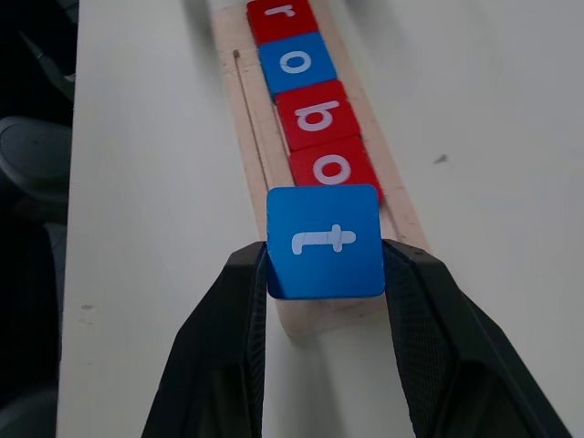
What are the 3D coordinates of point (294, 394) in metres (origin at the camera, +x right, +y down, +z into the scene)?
(0.002, 0.057, 0.116)

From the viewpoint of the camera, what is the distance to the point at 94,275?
0.449 ft

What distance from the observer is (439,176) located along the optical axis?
142 millimetres

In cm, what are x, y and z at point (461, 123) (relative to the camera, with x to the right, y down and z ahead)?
(7.3, -4.0, 15.1)

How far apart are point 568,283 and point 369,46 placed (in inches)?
4.99

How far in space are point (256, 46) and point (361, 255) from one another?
112 mm

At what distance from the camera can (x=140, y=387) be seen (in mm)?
121

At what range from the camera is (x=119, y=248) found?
140 mm

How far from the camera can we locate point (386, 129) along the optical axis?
0.150 meters

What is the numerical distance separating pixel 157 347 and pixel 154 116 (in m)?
0.098

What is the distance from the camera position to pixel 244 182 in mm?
144

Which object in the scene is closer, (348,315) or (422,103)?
(348,315)

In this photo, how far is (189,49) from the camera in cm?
17.1

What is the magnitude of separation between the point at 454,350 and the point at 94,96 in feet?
0.587

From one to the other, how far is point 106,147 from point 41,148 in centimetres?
21.5

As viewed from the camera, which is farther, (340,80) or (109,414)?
(340,80)

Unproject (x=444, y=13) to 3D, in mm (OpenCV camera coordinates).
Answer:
(76, -100, 173)

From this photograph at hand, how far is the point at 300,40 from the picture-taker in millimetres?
156

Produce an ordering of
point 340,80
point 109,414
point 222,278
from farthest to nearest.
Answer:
point 340,80 > point 109,414 > point 222,278

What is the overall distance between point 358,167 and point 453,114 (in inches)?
2.17

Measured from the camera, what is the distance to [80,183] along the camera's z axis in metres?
0.152

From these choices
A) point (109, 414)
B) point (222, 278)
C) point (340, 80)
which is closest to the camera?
point (222, 278)
